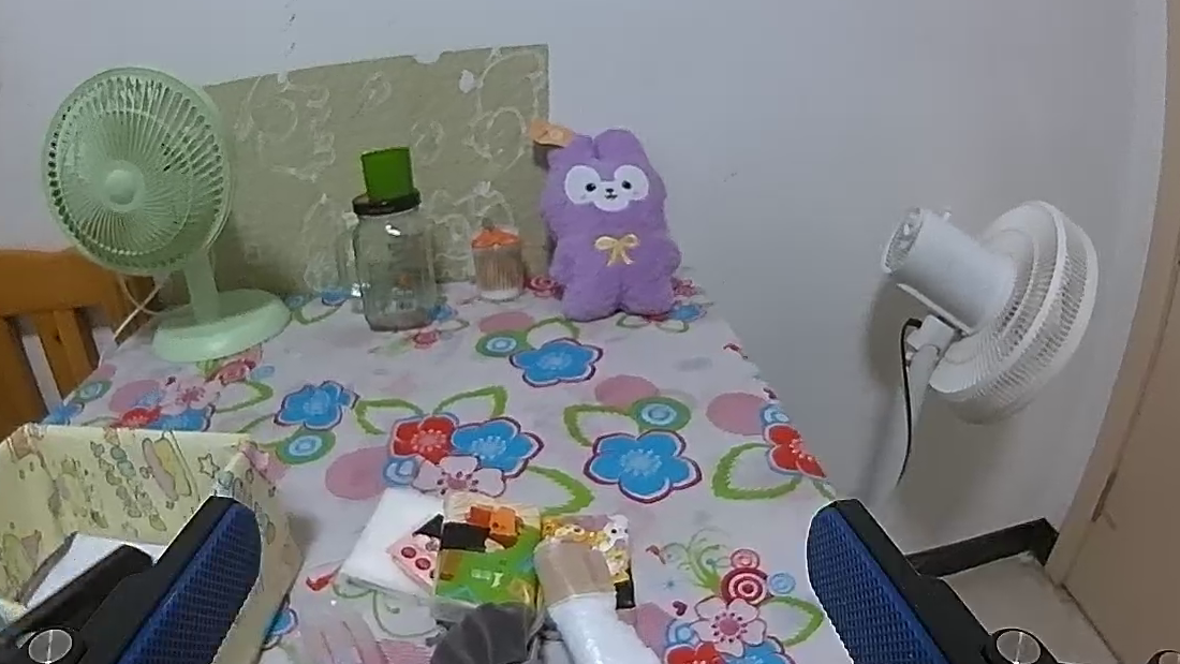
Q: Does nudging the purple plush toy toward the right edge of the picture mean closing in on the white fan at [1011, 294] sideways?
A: yes
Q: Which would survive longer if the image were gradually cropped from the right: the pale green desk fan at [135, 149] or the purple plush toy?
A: the pale green desk fan
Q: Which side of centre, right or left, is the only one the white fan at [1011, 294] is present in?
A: right
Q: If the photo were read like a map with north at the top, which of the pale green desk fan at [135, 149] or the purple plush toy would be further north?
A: the pale green desk fan
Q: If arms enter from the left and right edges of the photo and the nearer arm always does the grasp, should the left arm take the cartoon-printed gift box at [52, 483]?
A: yes
